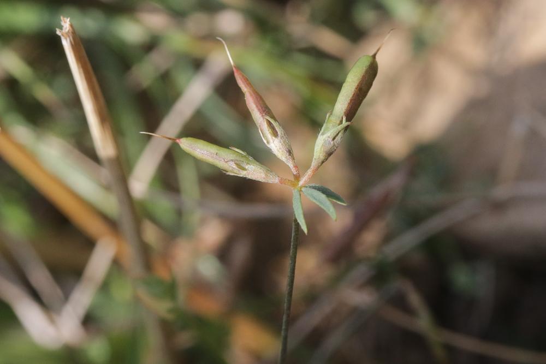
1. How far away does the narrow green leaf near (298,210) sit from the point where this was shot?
Approximately 7.1 centimetres.
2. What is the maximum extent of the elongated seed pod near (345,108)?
About 1.5 centimetres.
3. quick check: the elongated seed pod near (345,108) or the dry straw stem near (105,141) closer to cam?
Looks like the elongated seed pod.
